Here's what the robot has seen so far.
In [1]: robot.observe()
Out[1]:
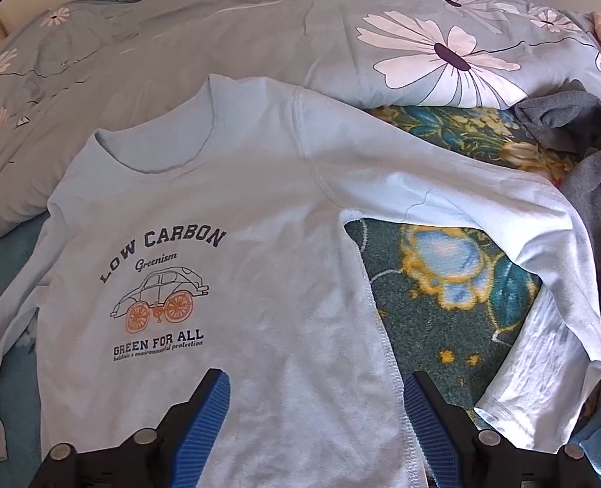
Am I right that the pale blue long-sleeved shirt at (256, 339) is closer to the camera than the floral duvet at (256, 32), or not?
Yes.
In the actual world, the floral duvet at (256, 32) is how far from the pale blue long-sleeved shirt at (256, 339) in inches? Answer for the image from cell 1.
15.0 inches.
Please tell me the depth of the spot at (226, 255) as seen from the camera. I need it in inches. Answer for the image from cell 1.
9.6 inches.
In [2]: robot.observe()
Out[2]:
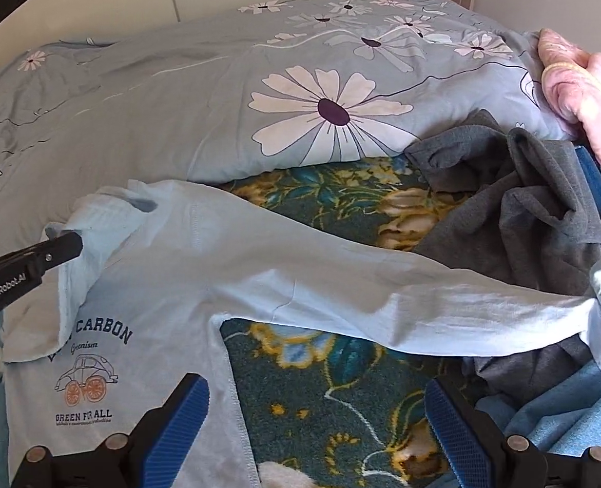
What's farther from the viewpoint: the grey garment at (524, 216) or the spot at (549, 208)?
The grey garment at (524, 216).
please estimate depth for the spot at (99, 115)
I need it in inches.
18.3 inches.
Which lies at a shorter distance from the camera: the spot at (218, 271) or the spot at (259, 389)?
The spot at (259, 389).
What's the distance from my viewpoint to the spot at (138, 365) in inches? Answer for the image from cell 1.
8.1 inches.
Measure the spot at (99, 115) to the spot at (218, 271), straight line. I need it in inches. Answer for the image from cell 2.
17.3 inches.
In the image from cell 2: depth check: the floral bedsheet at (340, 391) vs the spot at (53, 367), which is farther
The spot at (53, 367).
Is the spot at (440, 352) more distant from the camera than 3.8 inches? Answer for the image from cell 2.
Yes.
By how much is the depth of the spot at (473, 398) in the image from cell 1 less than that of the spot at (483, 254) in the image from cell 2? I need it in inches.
3.0 inches.
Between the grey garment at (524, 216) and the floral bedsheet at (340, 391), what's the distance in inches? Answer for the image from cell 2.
8.0 inches.
